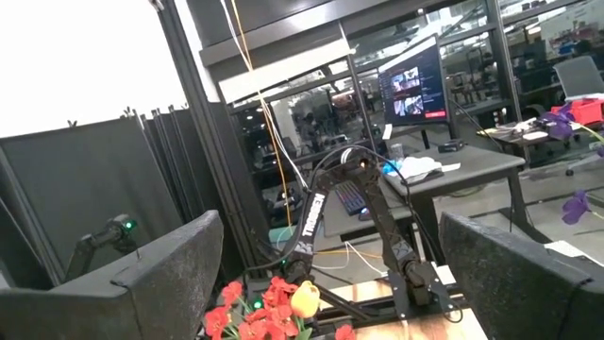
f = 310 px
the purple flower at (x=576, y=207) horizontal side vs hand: right
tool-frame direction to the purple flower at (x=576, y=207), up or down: down
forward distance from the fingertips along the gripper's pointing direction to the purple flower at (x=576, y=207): 0.161 metres
